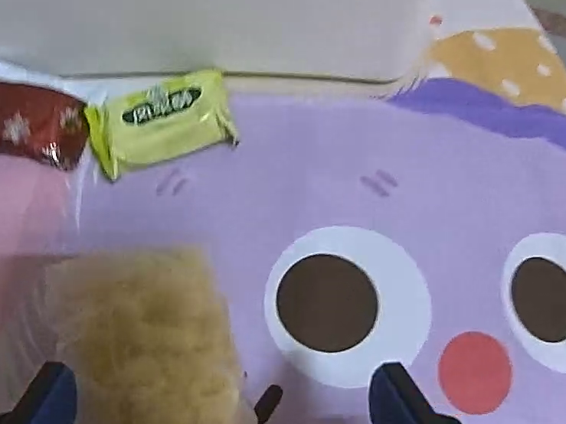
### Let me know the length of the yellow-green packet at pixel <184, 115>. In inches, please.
3 inches

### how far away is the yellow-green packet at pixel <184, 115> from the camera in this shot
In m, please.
0.21 meters

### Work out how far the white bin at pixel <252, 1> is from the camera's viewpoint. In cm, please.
19 centimeters

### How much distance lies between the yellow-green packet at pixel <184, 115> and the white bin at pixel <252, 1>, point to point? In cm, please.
6 centimeters

